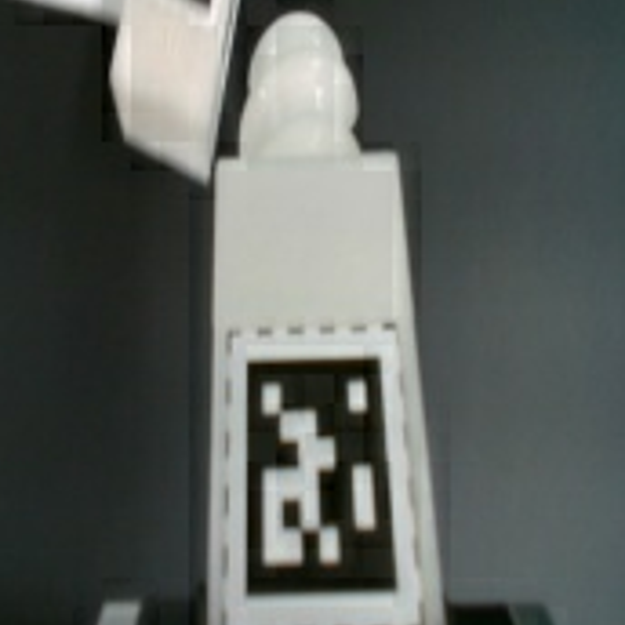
Query: I'd like the distance from the camera to pixel column 517, row 34. I need it in centimetres.
Result: approx. 22.6 cm
Query: How far away from the viewer does pixel column 205, row 245 sit in centimetres?
Result: approx. 19.7 cm
Query: What's the spatial distance between pixel column 223, row 89 and pixel column 517, row 34 in centimetres?
Result: approx. 11.3 cm
Query: Measure how far pixel column 99, row 281 and pixel column 212, row 201 are from each other. I need it in centimetres.
Result: approx. 4.1 cm
Query: Which is the more faraway one, pixel column 99, row 281 or pixel column 488, row 23?
Result: pixel column 488, row 23
Query: Camera-to-pixel column 212, row 201 range in centimetres?
Result: approx. 19.9 cm
